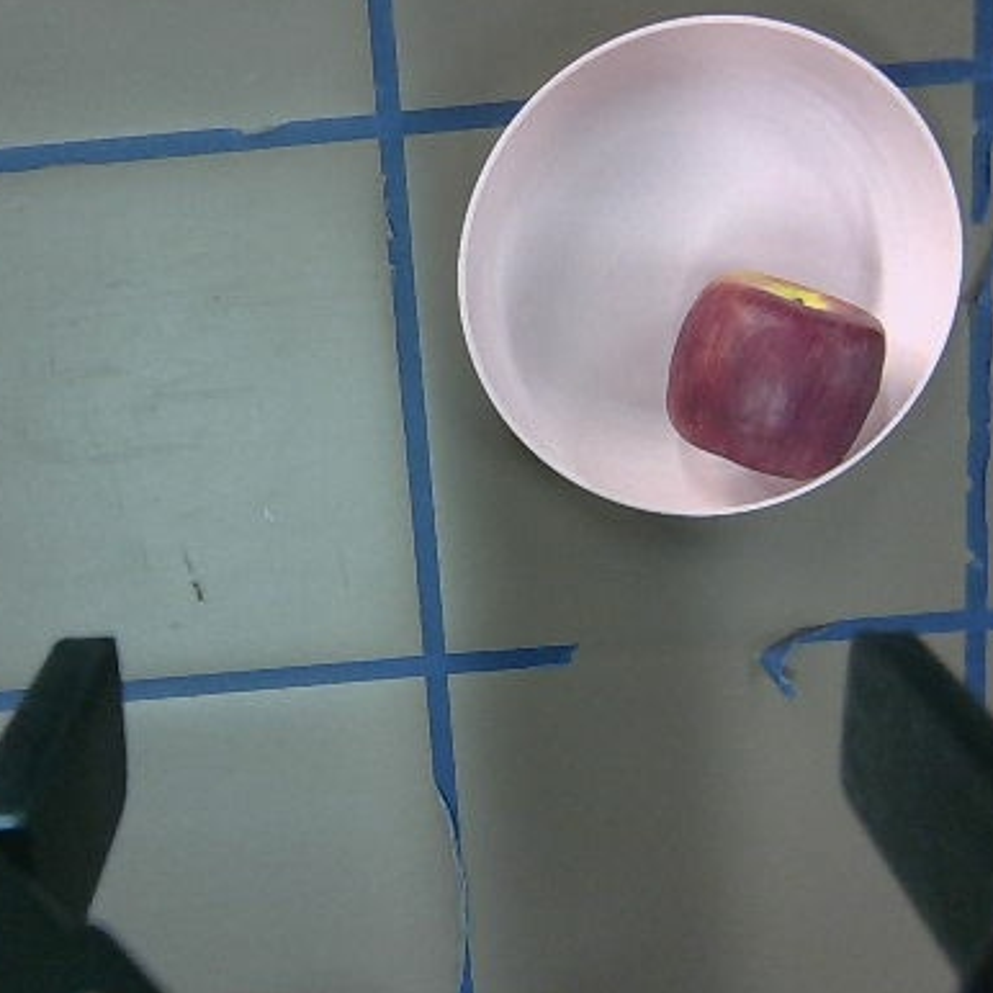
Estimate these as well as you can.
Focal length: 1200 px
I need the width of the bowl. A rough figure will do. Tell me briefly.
20 cm
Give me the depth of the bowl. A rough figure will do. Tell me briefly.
48 cm, roughly.
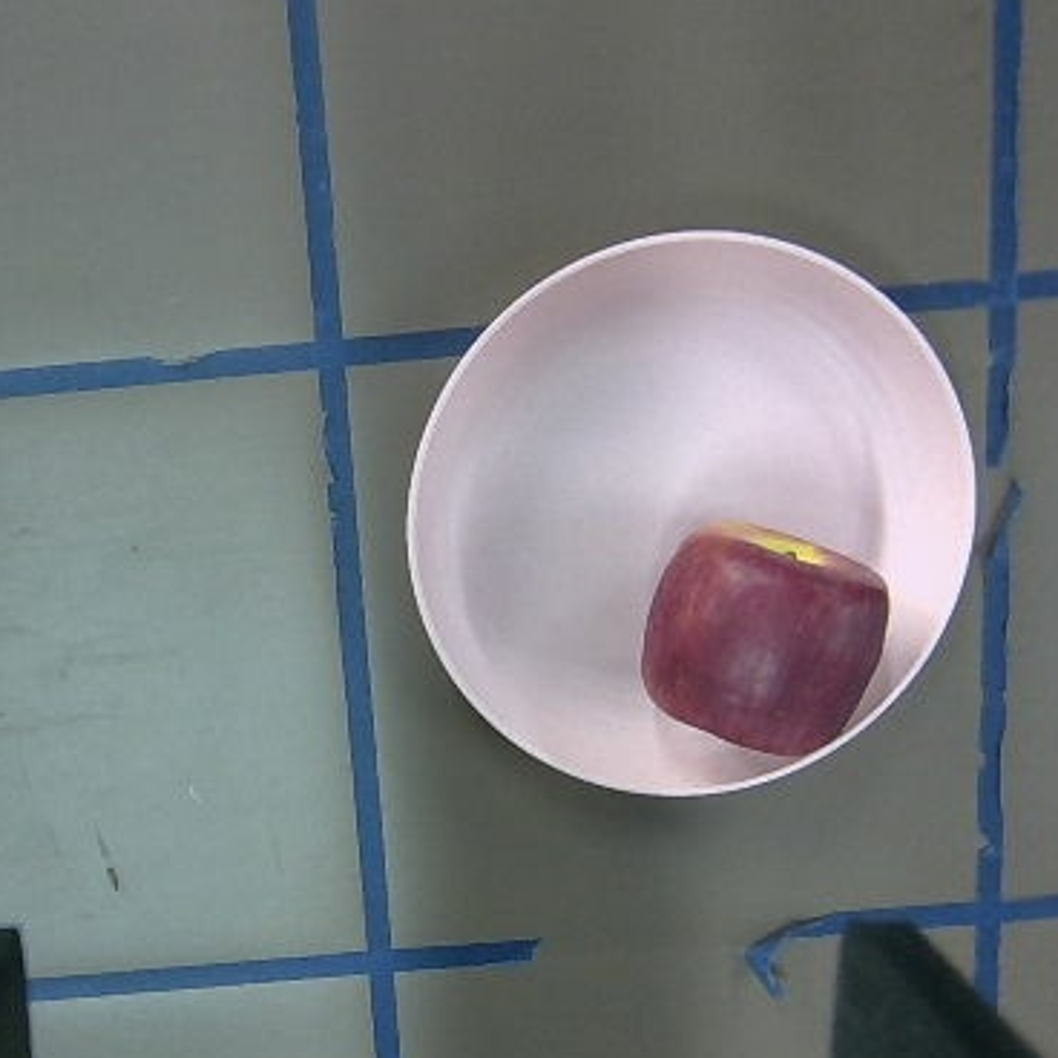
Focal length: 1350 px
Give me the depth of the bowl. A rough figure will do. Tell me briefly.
48 cm, roughly.
